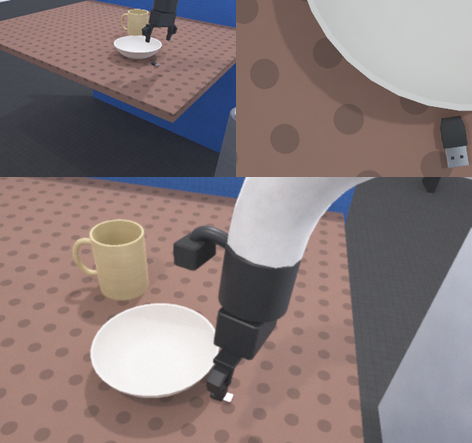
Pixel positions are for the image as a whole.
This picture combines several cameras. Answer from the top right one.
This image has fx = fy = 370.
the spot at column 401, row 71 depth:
19.3 centimetres
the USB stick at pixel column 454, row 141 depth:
20.9 centimetres
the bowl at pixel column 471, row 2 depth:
21.1 centimetres
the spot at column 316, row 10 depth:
18.5 centimetres
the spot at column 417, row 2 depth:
21.7 centimetres
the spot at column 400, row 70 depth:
19.4 centimetres
